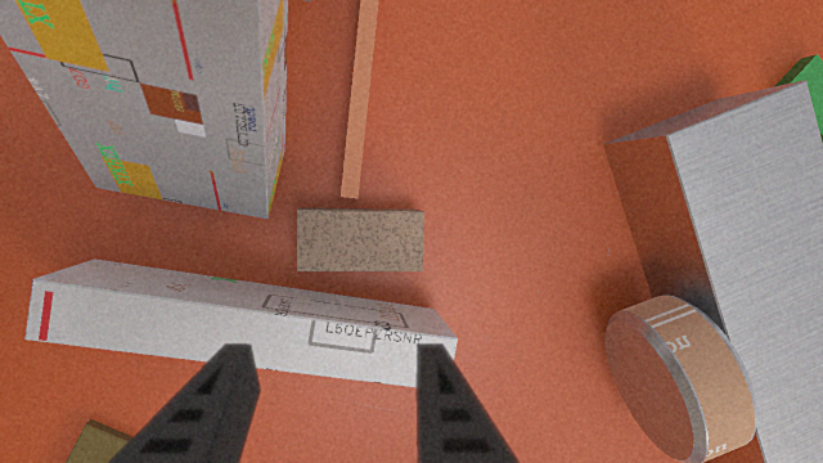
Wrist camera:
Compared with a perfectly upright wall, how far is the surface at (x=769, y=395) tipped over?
Roughly 90°
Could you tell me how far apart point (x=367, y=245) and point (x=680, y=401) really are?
Roughly 17.2cm
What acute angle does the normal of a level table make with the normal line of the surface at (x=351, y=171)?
Roughly 0°
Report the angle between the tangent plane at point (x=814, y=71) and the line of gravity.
Roughly 90°
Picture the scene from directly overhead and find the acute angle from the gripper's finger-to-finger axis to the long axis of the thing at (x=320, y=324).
Roughly 10°
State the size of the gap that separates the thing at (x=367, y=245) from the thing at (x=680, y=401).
Roughly 11.1cm
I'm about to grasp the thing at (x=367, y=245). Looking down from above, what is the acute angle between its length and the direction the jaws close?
Roughly 1°
